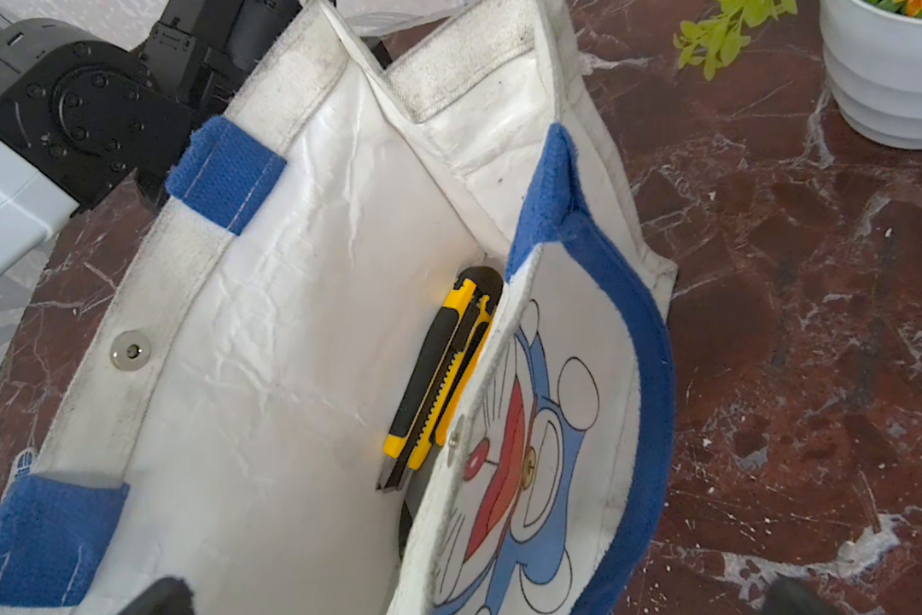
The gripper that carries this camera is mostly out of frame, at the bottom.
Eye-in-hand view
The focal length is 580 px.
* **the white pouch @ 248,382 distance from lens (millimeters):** 277
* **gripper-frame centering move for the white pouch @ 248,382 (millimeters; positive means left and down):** (109, 79)
